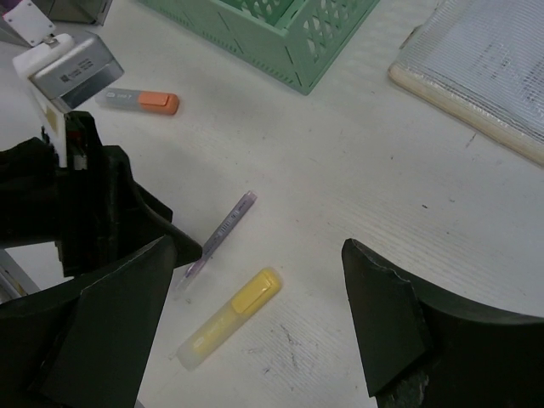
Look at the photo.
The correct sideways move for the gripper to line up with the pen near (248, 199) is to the left.
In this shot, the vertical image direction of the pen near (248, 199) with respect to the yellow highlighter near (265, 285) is up.
